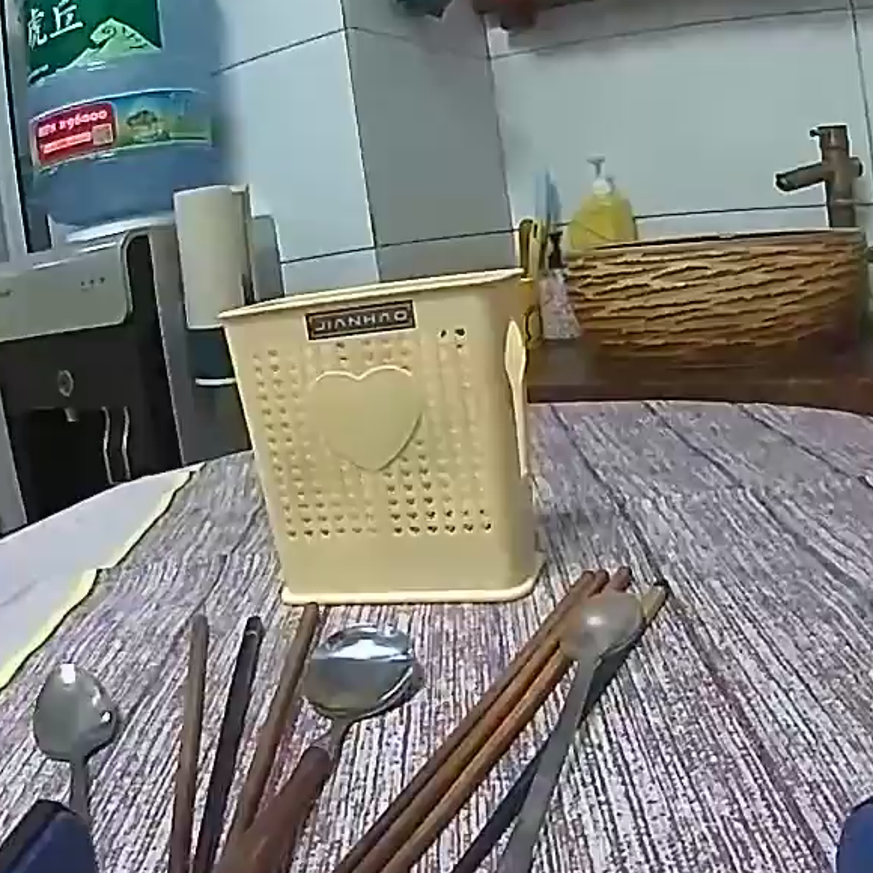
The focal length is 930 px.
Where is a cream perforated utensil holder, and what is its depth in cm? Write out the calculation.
Location: (389, 395)
Opposite edges: (258, 462), (525, 433)
Span in the image = √((525 − 258)² + (462 − 433)²) = 269 px
Physical span ≈ 13.3 cm
Depth = focal length × physical span / span in the image = 930 × 13.3 / 269 = 46.0 cm
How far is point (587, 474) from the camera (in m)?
0.64
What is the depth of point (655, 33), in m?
1.24
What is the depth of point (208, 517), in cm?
66.3
